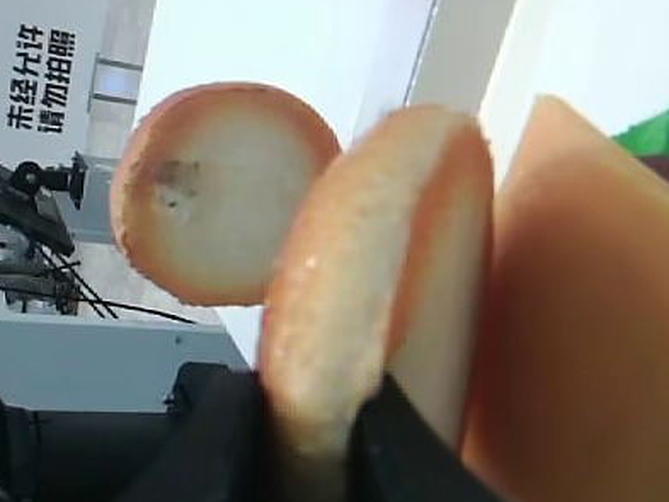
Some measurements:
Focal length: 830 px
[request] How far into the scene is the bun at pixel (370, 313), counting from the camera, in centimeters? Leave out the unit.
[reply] 11
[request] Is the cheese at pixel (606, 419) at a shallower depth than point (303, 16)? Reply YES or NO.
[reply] YES
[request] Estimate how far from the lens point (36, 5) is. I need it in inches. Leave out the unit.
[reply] 101
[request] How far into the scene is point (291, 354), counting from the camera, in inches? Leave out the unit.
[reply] 4
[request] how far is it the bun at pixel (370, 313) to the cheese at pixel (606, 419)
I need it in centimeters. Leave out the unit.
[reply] 5
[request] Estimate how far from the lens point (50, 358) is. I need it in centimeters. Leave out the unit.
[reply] 89
